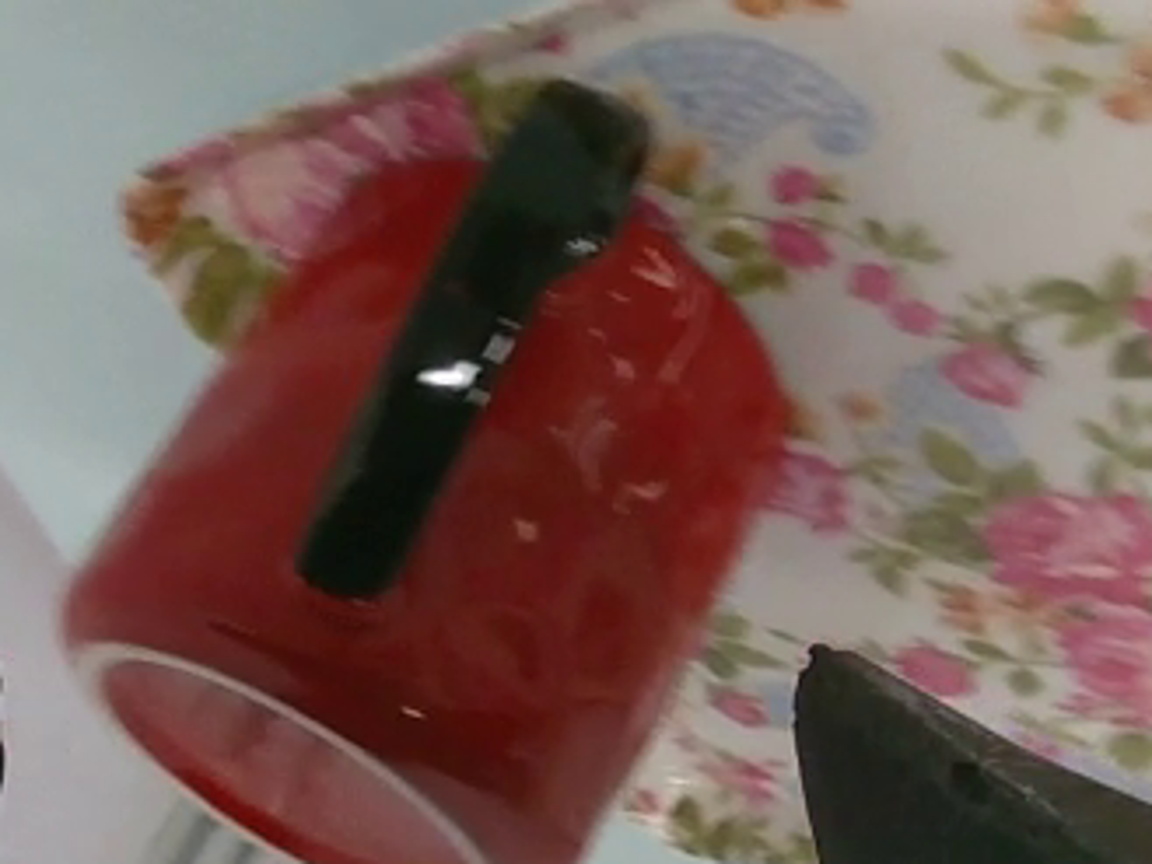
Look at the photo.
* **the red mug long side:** 11.3 cm
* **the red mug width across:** 7.8 cm
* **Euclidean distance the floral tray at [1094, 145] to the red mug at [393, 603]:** 9.6 cm
